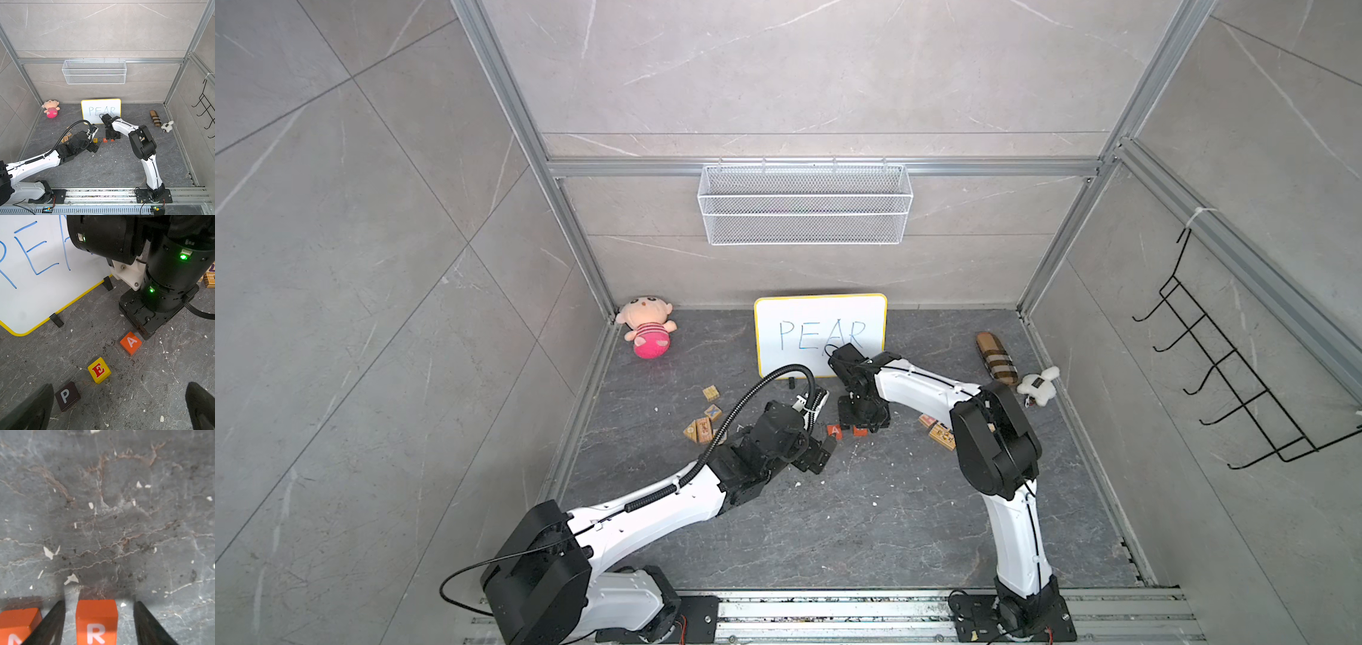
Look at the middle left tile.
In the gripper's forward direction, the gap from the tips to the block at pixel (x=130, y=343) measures 144 mm.
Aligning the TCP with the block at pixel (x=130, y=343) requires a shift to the right.
